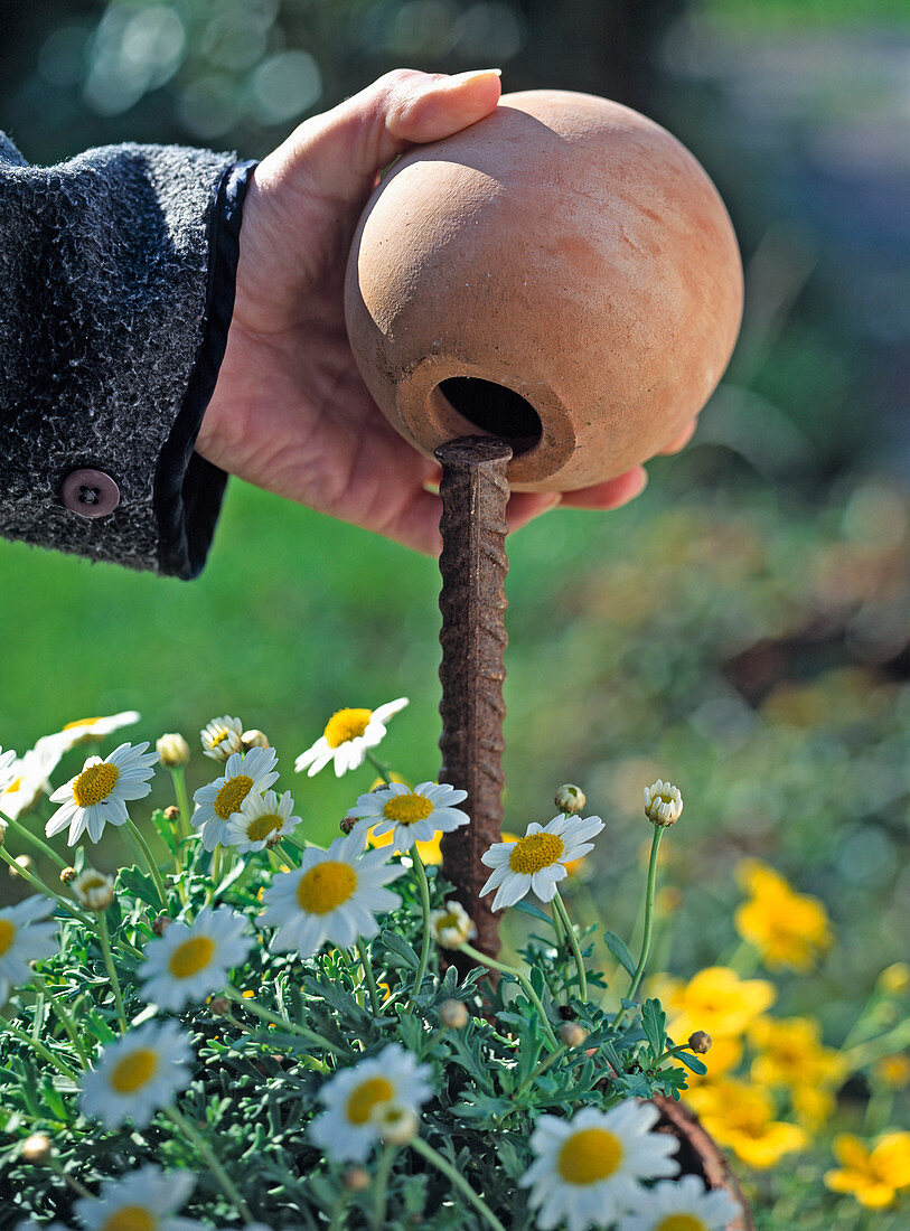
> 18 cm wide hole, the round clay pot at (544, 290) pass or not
yes
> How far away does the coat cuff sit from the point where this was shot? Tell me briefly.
It's roughly 44.4 cm from the lens.
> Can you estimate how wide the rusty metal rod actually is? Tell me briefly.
Best guess: 1.5 cm.
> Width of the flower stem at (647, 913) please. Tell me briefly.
Probably around 0.2 cm.
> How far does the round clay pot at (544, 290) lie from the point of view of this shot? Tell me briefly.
About 39.6 cm.
